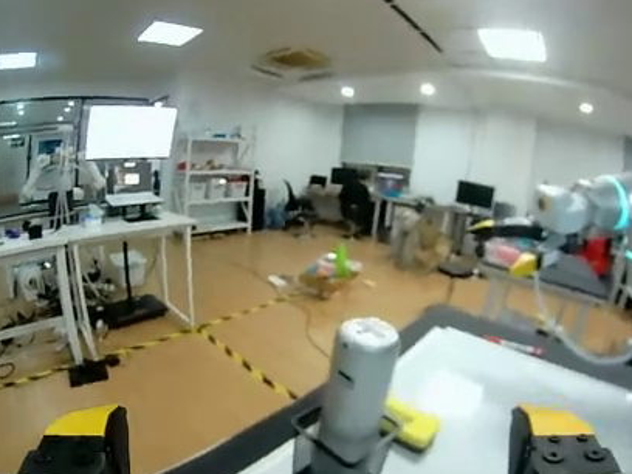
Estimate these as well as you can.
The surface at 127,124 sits 1789 mm from the camera.
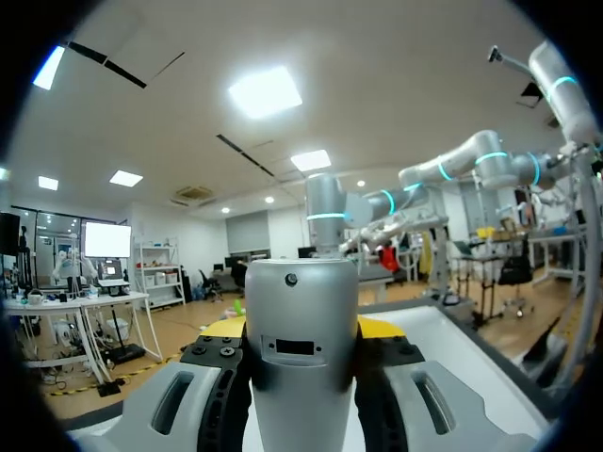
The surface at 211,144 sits 2396 mm from the camera.
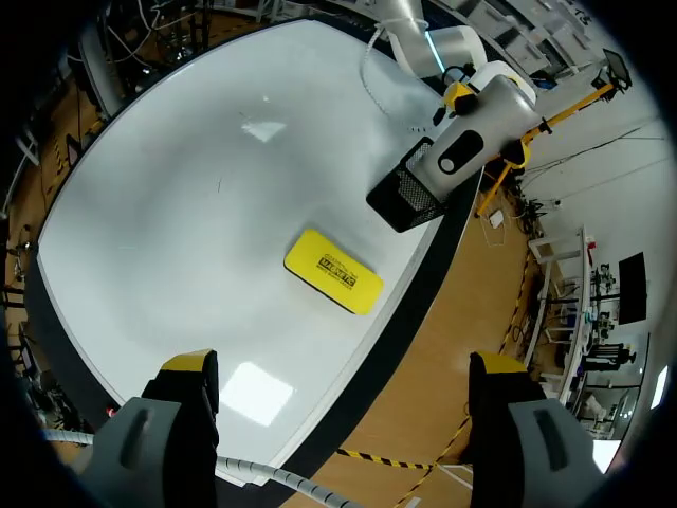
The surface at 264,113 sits 268 mm from the camera.
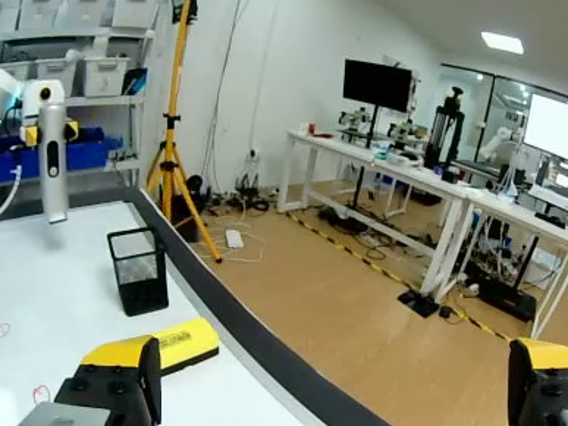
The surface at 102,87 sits 1504 mm from the camera.
